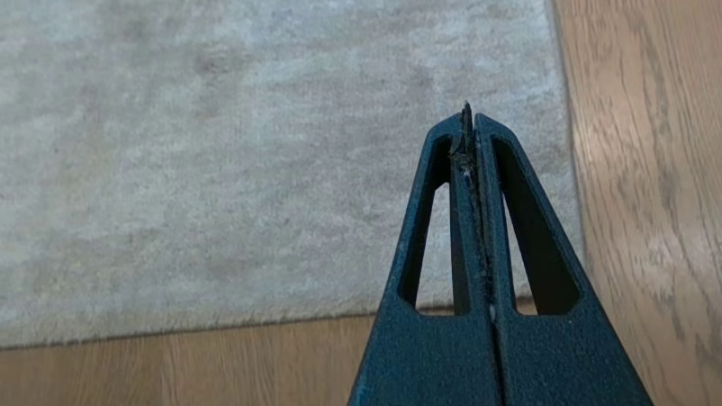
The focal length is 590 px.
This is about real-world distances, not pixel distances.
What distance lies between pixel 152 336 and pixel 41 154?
280mm

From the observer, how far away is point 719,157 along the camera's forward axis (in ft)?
2.096

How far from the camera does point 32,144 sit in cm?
78.4

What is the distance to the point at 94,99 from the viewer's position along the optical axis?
78.3 cm

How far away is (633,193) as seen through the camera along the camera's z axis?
0.650 meters

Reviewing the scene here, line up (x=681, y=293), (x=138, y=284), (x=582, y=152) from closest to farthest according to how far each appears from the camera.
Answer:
(x=681, y=293), (x=582, y=152), (x=138, y=284)

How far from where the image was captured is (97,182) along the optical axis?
0.760m

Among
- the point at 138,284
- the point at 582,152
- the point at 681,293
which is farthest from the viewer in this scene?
the point at 138,284

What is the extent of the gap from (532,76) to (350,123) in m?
0.230

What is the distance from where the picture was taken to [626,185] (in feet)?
2.141

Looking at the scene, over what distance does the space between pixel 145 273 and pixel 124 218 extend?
0.075 meters

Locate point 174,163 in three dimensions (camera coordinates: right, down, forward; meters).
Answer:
(-0.230, -0.050, 0.747)

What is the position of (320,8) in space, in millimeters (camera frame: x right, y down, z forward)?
(-52, -254, 756)

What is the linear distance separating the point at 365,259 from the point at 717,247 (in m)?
0.399

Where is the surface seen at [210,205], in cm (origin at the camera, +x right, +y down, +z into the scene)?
(-18.1, 0.3, 72.7)

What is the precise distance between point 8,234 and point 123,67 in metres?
0.250

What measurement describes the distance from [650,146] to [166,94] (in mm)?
606

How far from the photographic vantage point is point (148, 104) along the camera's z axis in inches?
30.26

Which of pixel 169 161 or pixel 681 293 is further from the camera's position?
pixel 169 161

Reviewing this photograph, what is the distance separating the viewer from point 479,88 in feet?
2.277

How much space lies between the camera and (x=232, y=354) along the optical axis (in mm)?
695

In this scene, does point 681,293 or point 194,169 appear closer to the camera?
point 681,293
